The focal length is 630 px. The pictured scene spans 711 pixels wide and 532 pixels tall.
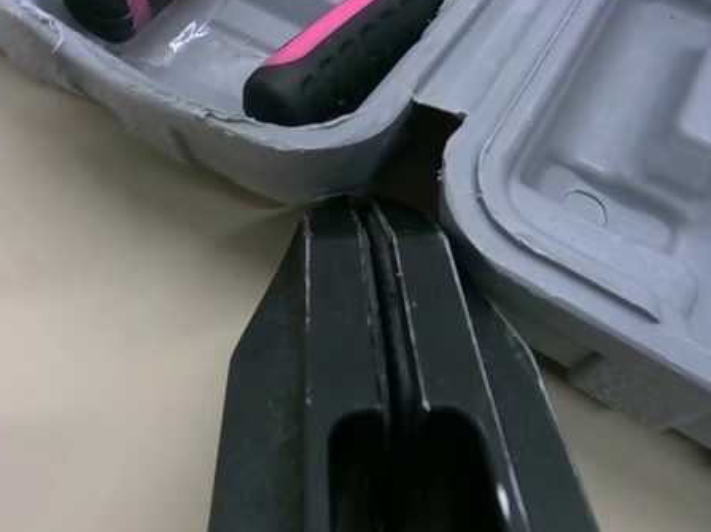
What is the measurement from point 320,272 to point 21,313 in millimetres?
56

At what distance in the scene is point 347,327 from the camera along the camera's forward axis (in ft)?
0.20

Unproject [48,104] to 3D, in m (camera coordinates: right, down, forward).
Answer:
(-0.055, -0.029, 0.107)

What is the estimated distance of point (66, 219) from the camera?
0.10 metres

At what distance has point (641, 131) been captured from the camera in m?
0.11

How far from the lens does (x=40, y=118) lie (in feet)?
0.35

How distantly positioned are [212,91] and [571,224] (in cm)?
6.2

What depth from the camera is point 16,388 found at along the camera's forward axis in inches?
3.59

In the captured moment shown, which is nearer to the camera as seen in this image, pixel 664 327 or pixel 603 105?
pixel 664 327

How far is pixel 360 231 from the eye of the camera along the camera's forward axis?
0.248ft

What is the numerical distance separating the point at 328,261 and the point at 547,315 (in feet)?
0.09

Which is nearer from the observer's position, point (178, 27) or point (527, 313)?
point (527, 313)

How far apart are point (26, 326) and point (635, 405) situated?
0.291 ft

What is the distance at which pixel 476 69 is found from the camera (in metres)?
0.08

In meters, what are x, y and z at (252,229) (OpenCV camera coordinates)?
(-0.016, -0.006, 0.096)

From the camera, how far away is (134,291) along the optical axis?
0.10m

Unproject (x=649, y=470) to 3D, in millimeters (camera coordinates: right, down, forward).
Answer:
(39, 28, 85)

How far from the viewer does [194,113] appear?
0.08 meters

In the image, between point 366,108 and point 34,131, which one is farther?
point 34,131

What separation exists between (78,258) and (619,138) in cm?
9.3
